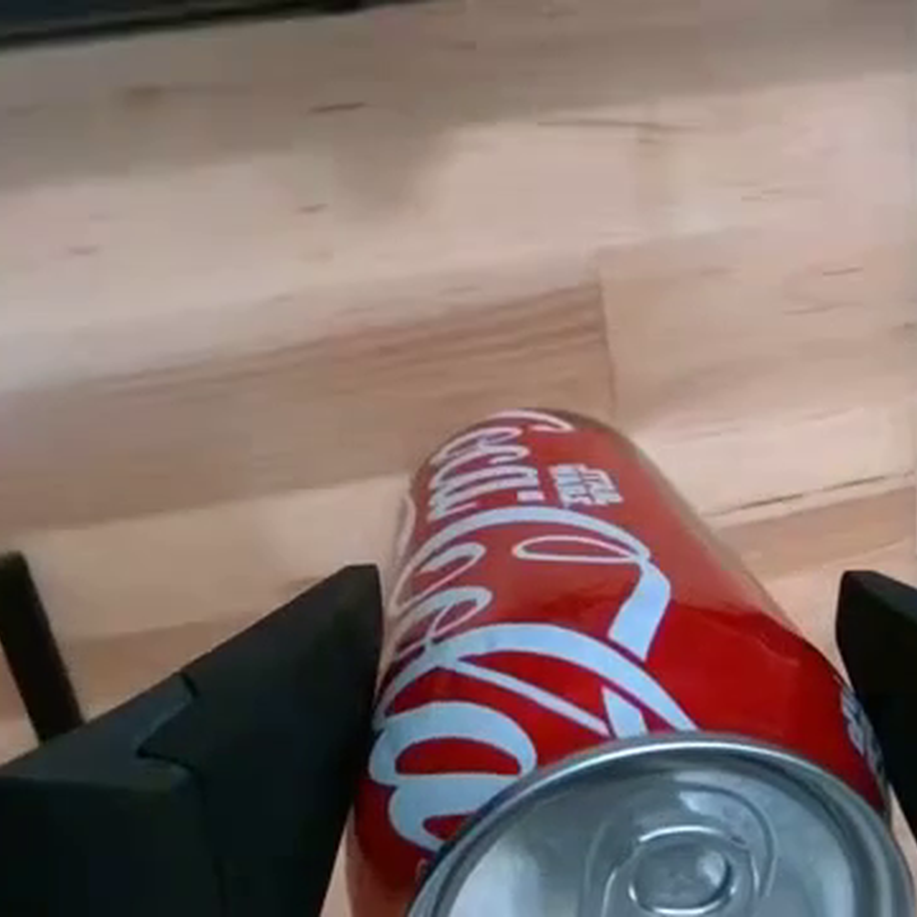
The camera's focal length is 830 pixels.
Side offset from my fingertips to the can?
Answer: Left by 3 mm
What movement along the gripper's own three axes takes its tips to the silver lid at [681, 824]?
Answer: Right by 3 mm, down by 9 mm and back by 30 mm
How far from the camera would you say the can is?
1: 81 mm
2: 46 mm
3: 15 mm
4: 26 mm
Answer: 1
